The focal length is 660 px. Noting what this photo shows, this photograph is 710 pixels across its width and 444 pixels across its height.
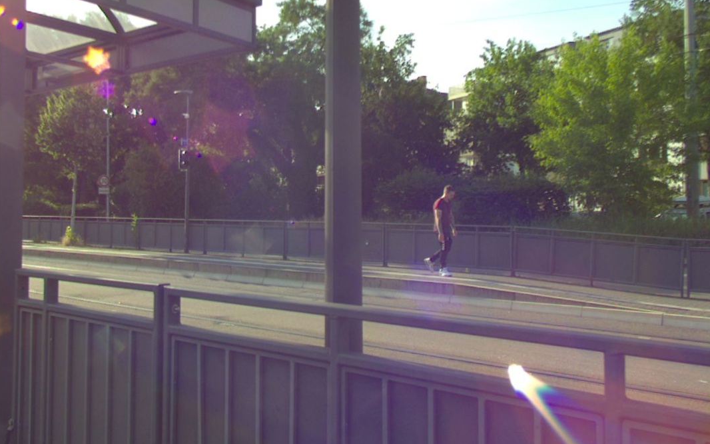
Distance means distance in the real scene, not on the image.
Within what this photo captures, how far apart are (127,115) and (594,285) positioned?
4155 centimetres

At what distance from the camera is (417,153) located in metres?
32.1

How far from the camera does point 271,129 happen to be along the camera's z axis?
29.5 meters

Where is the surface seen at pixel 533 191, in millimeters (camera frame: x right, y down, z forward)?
(6217, -1115, 25096)

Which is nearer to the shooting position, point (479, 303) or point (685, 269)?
point (479, 303)

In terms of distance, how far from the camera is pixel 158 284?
1351 centimetres

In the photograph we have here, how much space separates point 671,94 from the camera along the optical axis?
24.5m

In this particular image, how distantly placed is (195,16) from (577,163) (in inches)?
874

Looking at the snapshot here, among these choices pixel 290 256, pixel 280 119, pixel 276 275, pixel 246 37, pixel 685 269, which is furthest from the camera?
pixel 280 119

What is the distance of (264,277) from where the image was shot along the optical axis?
13.5 m

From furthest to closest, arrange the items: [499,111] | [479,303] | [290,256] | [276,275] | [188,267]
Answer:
[499,111], [290,256], [188,267], [276,275], [479,303]

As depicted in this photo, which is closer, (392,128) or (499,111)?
(499,111)

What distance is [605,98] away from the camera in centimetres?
2481

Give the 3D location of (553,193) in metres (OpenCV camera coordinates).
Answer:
(6.96, -1.03, 25.31)

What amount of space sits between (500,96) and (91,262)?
2235 cm

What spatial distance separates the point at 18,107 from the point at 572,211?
2274cm

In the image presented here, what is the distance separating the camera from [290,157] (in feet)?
111

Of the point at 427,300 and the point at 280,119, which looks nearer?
the point at 427,300

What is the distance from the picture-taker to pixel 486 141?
105 ft

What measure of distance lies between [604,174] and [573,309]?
14.7 metres

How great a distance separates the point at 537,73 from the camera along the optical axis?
3159 cm

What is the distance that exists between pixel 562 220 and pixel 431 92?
2082cm

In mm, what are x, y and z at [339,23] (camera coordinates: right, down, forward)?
(-47, -563, 1940)
